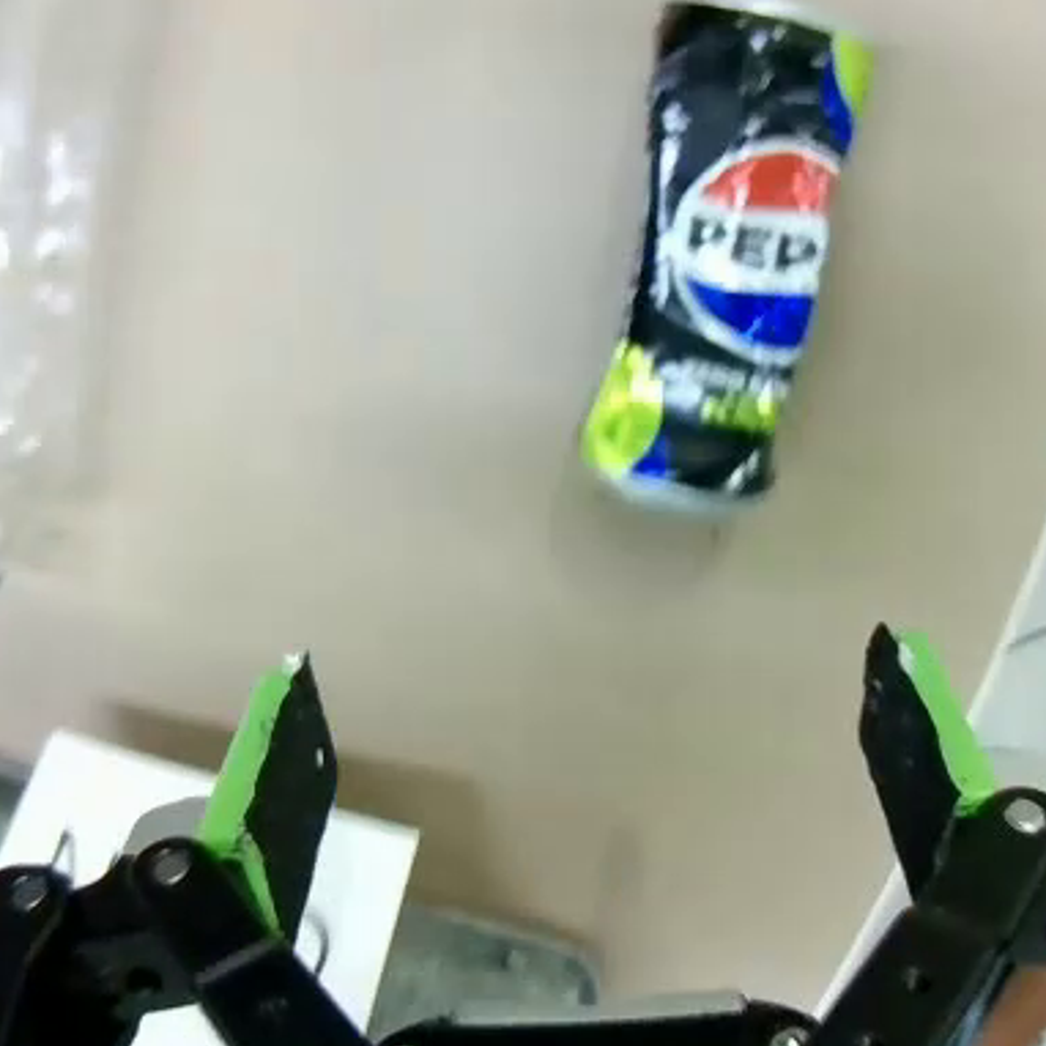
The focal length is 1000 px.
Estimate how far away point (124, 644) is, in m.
0.305
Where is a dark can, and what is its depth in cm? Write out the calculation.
Position in the image: (759, 83)
Opposite edges: (681, 504), (774, 1)
Apparent size = √((774 − 681)² + (504 − 1)²) = 512 px
Real size ≈ 11.4 cm
Distance = focal length × real size / apparent size = 1000 × 11.4 / 512 = 22.3 cm
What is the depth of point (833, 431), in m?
0.266
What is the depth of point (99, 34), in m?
0.253
